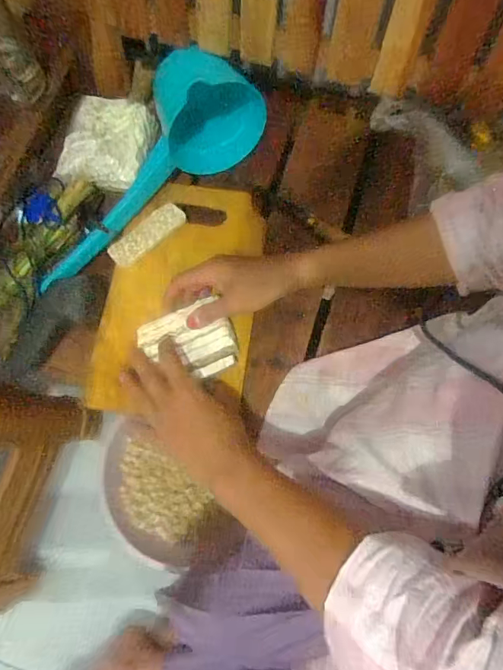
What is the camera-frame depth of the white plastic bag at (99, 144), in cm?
56.9
